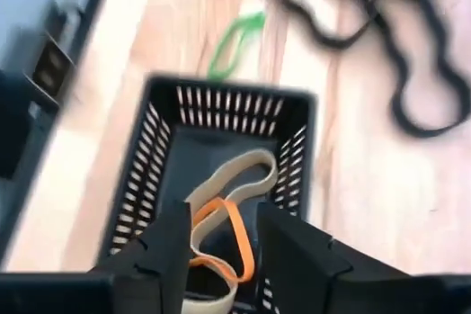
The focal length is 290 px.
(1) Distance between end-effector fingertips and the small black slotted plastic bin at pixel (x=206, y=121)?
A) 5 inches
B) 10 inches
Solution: A)
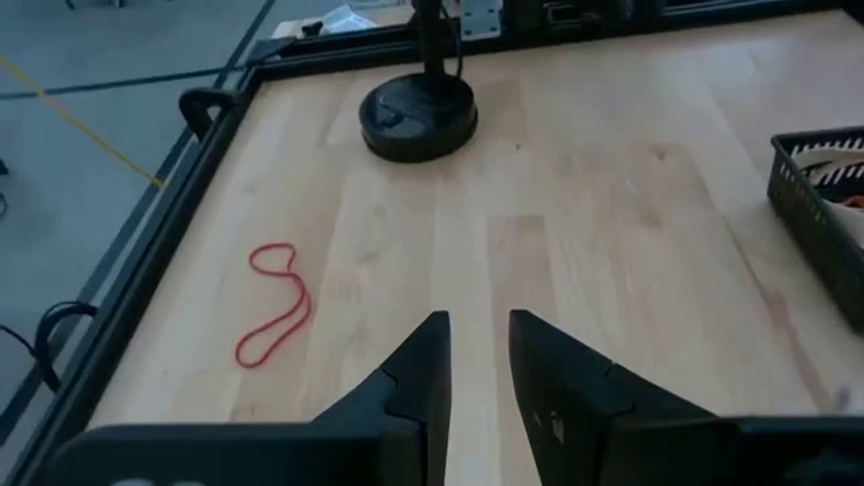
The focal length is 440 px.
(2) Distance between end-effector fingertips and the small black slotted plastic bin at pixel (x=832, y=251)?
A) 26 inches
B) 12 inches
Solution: B)
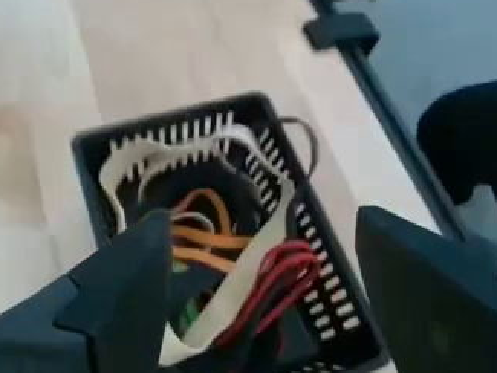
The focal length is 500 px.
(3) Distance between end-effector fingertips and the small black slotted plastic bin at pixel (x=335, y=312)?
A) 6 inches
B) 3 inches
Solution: A)
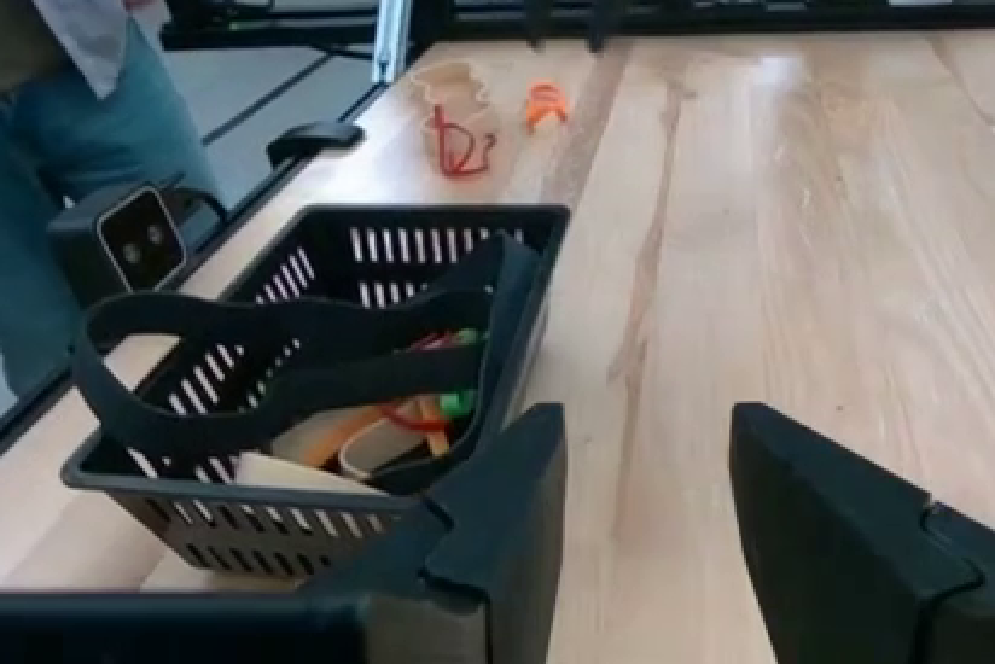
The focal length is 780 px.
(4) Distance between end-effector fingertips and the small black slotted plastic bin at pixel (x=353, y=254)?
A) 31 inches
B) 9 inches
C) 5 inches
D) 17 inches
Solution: B)
